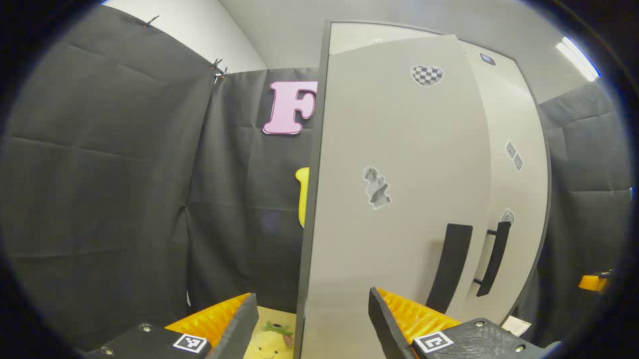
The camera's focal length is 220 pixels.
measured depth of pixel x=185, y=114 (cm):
83.0
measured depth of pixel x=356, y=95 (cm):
33.1
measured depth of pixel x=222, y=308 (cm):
10.0
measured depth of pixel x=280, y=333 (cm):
47.2
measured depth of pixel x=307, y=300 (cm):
32.2
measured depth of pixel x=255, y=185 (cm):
88.9
